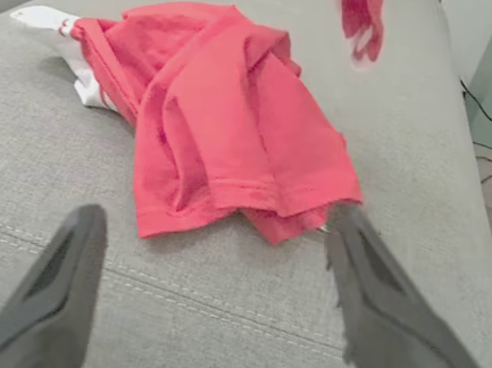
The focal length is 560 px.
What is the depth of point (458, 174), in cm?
48.5
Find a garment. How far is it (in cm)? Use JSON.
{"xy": [240, 150], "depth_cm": 33.5}
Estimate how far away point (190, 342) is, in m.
0.32
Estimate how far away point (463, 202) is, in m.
0.45
